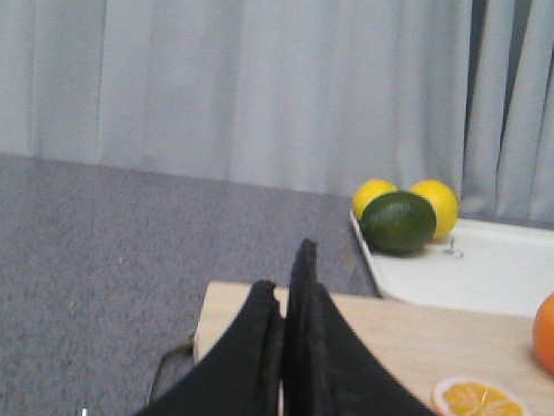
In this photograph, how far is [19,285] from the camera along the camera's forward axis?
422 mm

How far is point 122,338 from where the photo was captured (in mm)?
368

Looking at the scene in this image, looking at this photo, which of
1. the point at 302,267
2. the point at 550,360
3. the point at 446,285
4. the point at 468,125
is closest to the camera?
the point at 302,267

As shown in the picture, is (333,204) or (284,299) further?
(333,204)

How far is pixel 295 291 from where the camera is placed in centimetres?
12.2

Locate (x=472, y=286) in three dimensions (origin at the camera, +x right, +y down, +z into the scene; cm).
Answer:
(18.8, 7.6, 52.9)

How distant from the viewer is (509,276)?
568mm

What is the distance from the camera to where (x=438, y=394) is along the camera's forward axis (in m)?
0.321

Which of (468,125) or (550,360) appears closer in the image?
(550,360)

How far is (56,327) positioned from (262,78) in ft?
1.555

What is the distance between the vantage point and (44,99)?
0.747 meters

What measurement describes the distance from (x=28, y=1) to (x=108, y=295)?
471mm

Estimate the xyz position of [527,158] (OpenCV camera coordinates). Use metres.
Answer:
(0.365, -0.072, 0.797)

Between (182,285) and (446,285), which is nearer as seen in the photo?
(182,285)

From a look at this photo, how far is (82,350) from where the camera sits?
35.1 centimetres

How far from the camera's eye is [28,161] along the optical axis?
0.764 m

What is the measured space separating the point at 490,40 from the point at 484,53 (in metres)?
0.018

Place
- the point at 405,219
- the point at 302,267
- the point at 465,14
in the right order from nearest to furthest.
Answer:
the point at 302,267 → the point at 405,219 → the point at 465,14

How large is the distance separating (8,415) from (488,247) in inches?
21.06

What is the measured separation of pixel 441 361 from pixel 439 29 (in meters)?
0.514

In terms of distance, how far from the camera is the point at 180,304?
1.384 ft

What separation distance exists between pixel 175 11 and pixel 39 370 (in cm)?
52.3

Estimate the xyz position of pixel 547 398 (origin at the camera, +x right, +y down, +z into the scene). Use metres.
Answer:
(0.166, 0.117, 0.339)
